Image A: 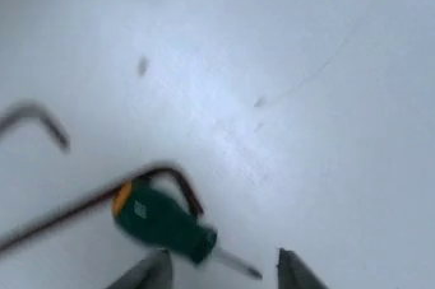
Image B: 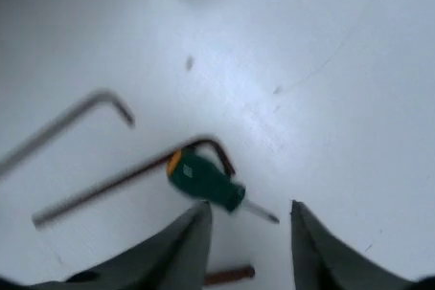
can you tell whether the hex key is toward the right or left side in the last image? left
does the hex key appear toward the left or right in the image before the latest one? left
